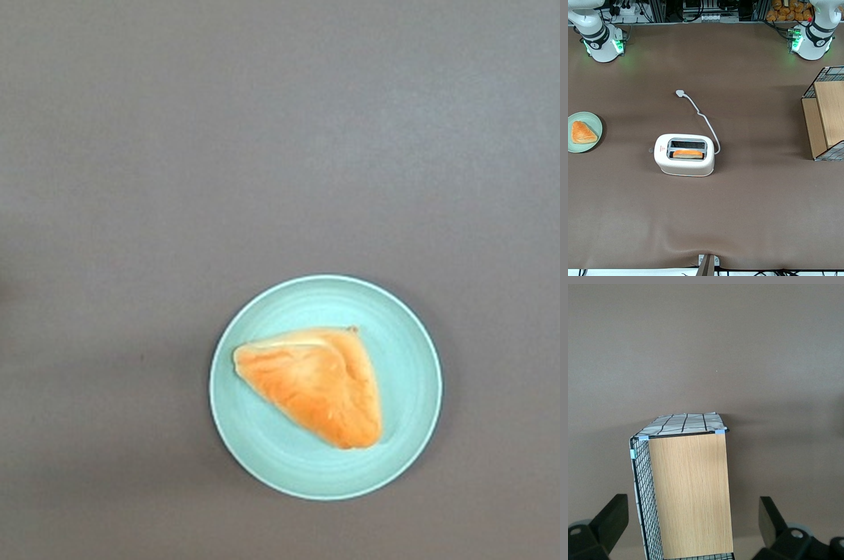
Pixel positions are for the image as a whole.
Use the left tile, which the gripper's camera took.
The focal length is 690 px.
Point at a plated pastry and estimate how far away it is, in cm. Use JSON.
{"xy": [312, 388], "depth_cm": 57.2}
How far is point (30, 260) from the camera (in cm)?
59.9
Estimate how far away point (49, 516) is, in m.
0.65
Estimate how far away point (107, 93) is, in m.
0.57
